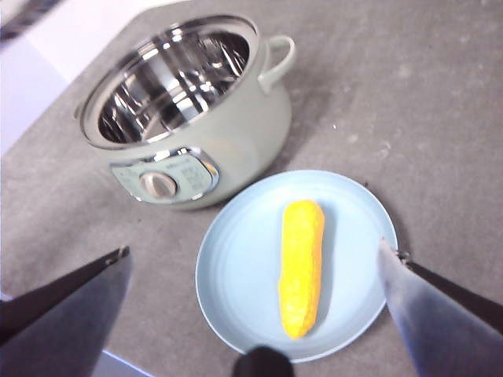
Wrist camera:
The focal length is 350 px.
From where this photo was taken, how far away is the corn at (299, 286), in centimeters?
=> About 30.9 centimeters
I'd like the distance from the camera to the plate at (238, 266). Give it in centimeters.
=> About 37.7 centimeters
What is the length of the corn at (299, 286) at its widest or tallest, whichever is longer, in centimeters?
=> About 12.6 centimeters
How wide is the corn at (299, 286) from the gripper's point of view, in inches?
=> About 1.4 inches
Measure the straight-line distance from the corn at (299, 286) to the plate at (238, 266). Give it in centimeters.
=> About 8.9 centimeters
